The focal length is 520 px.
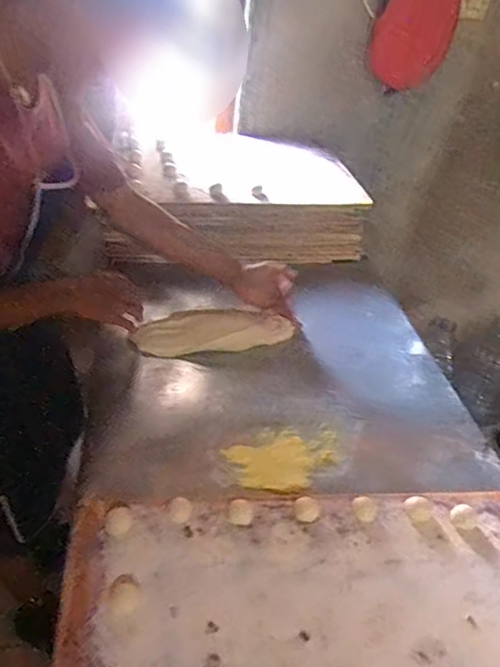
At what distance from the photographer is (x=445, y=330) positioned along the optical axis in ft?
6.860

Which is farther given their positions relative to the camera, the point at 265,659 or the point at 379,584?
the point at 379,584

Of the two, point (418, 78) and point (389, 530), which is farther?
point (418, 78)

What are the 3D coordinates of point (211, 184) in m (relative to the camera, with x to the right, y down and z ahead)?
(-0.094, -0.352, 1.230)

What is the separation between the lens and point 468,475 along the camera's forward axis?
2.649ft

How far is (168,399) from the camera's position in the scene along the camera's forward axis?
85.9cm

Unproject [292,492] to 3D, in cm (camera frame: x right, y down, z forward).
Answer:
(5.8, 22.4, 74.4)

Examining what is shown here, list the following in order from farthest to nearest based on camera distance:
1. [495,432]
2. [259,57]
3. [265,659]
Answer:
[495,432] > [259,57] > [265,659]

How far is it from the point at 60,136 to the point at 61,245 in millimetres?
184

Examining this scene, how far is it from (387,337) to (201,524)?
58.6 cm

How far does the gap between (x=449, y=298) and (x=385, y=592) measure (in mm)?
1638

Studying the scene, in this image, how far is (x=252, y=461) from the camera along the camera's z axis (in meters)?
0.775

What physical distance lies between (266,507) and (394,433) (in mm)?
280

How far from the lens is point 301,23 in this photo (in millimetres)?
1518

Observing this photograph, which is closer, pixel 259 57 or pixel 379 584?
pixel 379 584

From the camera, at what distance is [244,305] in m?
1.056

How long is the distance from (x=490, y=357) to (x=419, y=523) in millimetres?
1561

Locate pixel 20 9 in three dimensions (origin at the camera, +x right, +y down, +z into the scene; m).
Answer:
(-0.284, -0.400, 0.625)

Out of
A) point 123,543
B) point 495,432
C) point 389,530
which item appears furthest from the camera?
point 495,432

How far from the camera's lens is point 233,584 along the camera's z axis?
0.605 meters

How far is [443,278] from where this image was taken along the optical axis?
205.4 centimetres

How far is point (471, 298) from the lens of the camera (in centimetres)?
206.8

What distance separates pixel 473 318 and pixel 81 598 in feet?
6.164
